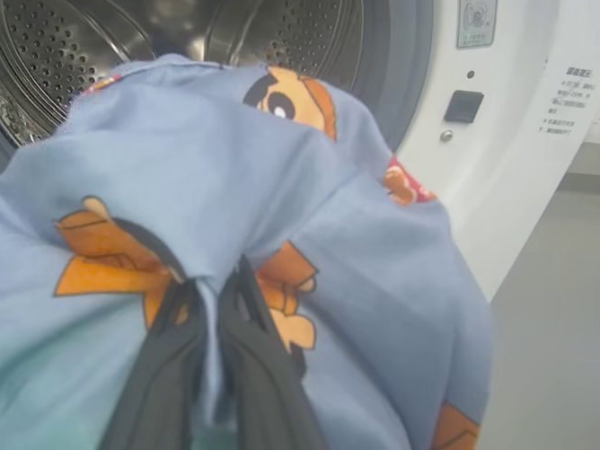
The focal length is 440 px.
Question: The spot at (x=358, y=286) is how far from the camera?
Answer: 86 millimetres.

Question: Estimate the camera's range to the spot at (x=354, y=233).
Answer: 82 millimetres.

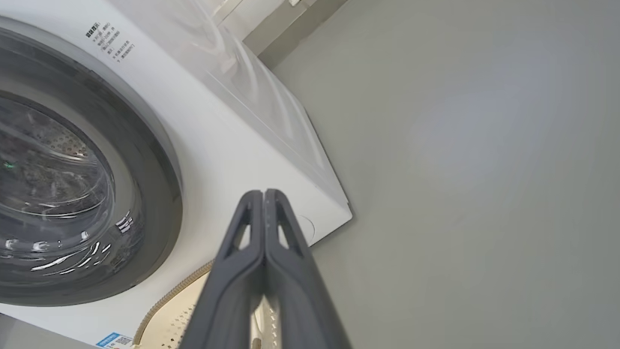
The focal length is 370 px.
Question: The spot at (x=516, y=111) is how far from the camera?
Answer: 571 millimetres.

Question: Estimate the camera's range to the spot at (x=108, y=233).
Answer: 497 millimetres.

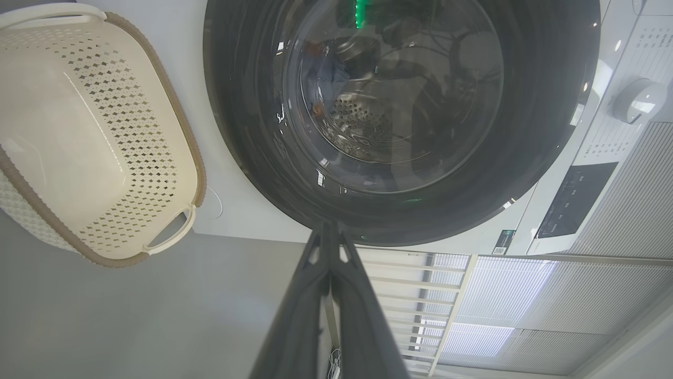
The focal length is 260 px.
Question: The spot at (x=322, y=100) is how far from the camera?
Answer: 378 millimetres.

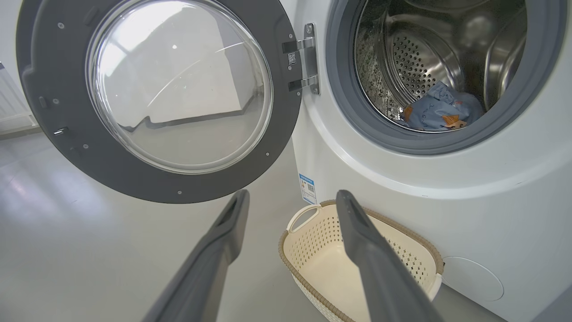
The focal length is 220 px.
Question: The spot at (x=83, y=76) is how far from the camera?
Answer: 298 millimetres.

